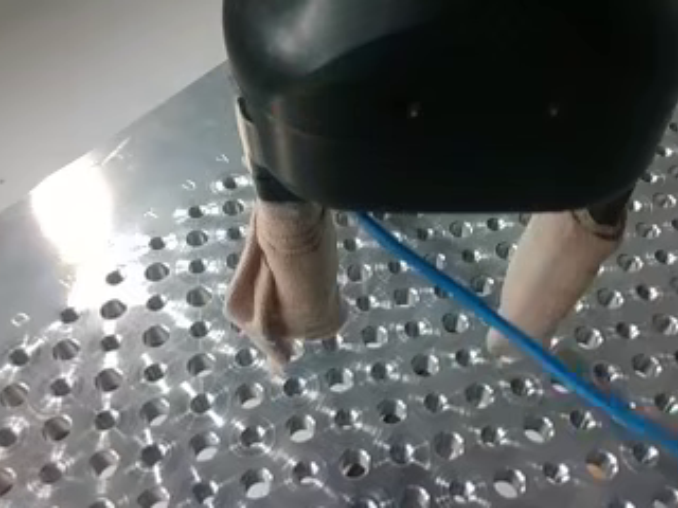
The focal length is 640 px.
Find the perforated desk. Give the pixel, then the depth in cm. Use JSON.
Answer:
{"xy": [145, 422], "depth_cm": 20.0}

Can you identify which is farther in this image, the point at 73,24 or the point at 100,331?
the point at 73,24

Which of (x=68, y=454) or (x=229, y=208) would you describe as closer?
(x=68, y=454)

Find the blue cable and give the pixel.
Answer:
(484, 310)

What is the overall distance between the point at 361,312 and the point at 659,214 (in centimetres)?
12.7

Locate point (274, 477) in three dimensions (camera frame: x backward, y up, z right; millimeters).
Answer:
(-186, -64, -19)

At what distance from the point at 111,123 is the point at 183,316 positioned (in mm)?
118

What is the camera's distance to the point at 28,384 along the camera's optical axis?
0.691ft

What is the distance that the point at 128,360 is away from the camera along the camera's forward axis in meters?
0.215

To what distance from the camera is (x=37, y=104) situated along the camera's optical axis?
0.309 meters

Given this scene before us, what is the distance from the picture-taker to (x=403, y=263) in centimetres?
23.6

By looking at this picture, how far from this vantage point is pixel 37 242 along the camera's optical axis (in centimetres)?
25.1

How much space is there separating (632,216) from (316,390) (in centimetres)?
14.3

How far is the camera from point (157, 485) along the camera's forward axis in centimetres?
18.6

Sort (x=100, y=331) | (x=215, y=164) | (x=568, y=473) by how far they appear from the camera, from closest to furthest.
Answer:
(x=568, y=473) < (x=100, y=331) < (x=215, y=164)

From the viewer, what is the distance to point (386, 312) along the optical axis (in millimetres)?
223

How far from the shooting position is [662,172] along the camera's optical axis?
10.40 inches

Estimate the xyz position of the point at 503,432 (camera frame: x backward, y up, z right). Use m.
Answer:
(-0.191, -0.054, 0.050)

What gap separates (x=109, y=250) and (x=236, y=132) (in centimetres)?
7.9
